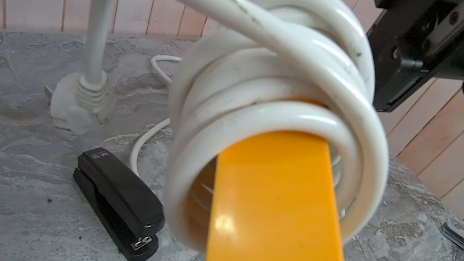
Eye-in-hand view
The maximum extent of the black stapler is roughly 4.1 inches.
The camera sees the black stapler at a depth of 10.2 inches.
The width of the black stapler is 2.0 inches.
